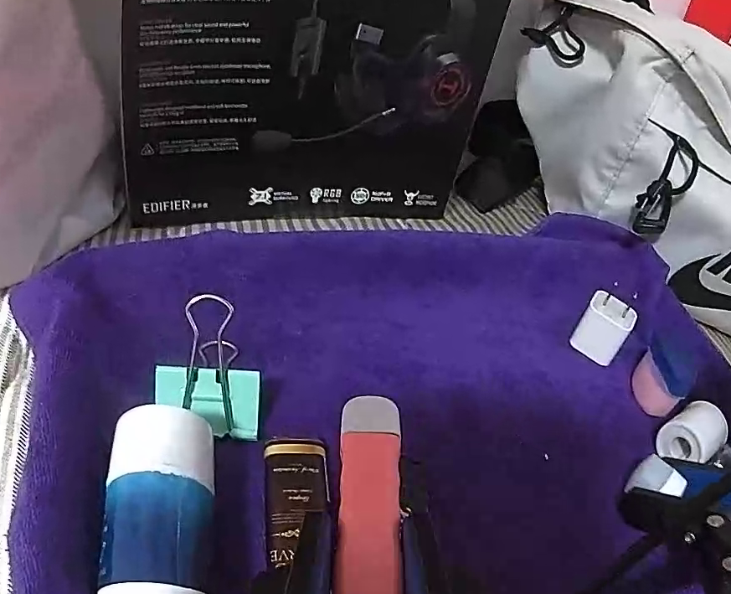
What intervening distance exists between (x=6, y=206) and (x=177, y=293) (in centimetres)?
9.7

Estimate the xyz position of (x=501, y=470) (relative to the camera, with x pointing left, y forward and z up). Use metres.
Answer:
(-0.057, 0.197, -0.070)

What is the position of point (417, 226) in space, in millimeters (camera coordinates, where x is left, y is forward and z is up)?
(-35, 345, 48)

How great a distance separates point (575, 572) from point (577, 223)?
0.709 feet

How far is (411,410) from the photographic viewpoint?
213mm

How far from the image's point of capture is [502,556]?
0.545 feet

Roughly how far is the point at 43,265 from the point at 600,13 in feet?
1.195

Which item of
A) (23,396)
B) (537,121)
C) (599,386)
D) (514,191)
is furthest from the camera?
(514,191)

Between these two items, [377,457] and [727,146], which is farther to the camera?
[727,146]

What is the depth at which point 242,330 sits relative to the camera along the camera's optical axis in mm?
231

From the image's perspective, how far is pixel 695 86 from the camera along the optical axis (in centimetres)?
24.8

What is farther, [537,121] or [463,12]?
[537,121]

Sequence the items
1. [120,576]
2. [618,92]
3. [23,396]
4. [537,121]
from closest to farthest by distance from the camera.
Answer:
[120,576], [23,396], [618,92], [537,121]

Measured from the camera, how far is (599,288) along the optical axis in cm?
29.4

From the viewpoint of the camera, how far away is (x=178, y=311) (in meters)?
0.221

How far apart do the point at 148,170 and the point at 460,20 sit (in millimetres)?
194

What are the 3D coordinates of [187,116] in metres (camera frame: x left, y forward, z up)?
(0.094, 0.257, 0.101)

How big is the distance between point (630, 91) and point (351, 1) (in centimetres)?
16.7

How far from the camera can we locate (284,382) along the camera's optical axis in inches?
8.40

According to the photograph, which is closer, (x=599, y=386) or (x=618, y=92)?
(x=599, y=386)

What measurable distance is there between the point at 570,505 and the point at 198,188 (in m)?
0.257

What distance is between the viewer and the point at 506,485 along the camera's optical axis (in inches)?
7.54

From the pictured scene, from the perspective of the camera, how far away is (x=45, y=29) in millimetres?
168
